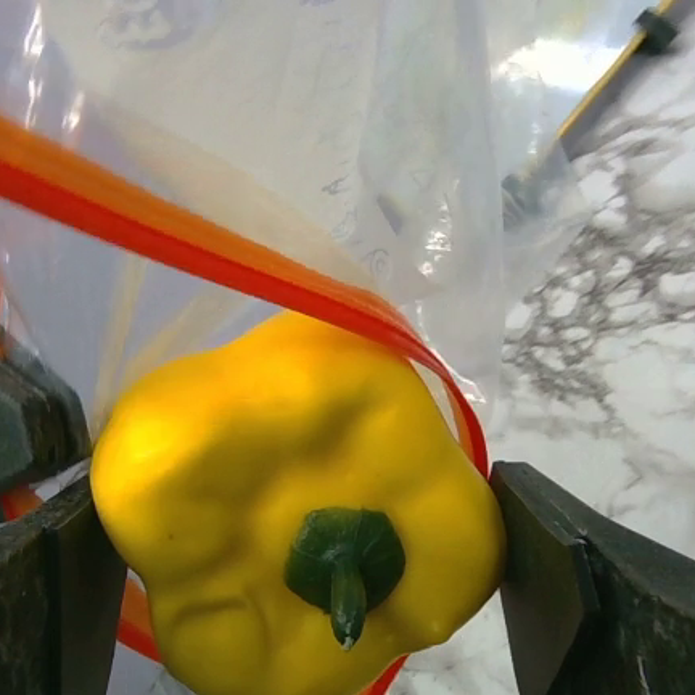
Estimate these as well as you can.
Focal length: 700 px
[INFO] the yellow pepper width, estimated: 0.057 meters
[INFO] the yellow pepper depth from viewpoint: 0.114 meters
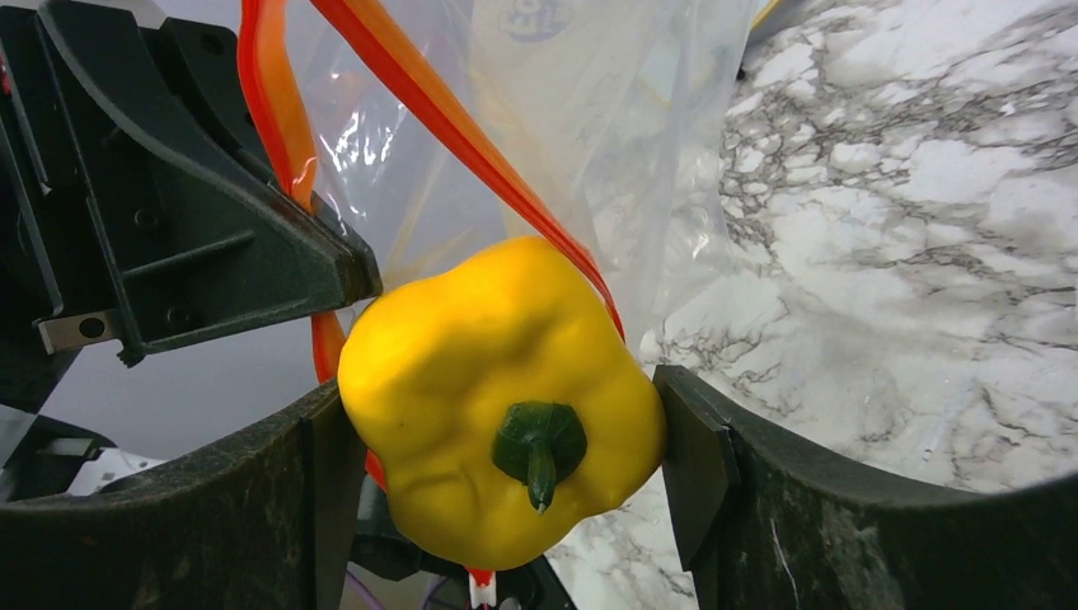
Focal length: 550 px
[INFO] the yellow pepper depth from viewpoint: 0.113 meters
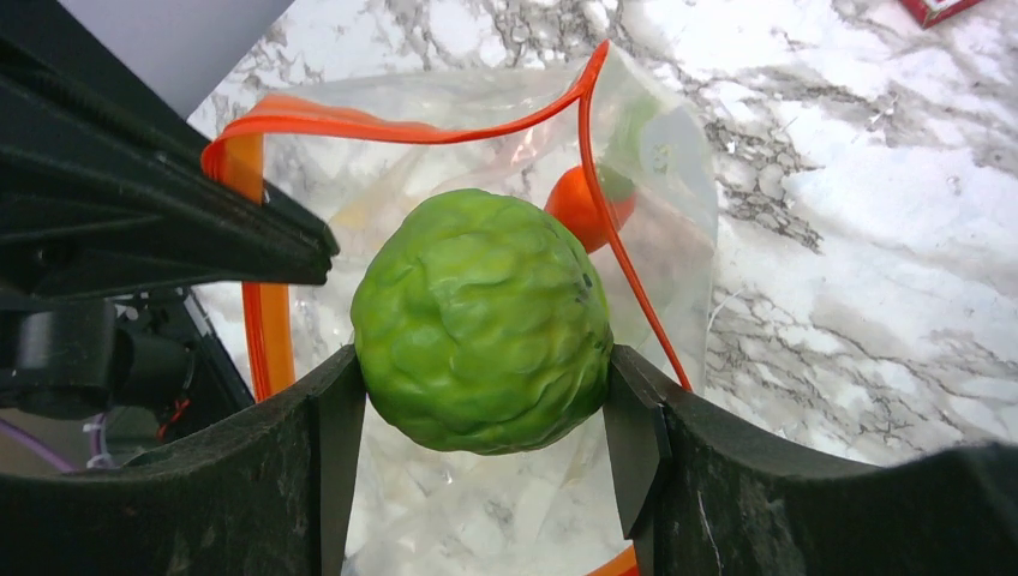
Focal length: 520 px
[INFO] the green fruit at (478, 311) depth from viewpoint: 0.113 meters
